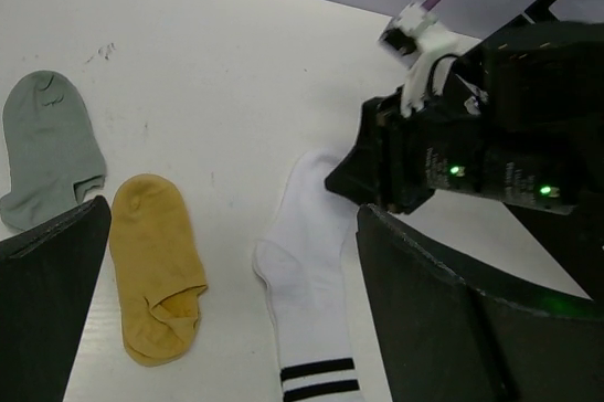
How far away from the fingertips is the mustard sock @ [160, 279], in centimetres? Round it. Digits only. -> 25
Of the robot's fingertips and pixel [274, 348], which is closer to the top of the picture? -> The robot's fingertips
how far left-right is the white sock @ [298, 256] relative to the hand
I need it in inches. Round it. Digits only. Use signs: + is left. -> -2
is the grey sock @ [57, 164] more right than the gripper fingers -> No
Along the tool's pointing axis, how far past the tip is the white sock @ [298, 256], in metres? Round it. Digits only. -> 0.12
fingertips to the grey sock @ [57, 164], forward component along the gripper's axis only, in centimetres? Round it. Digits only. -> 16
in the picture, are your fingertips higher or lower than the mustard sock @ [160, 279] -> Higher
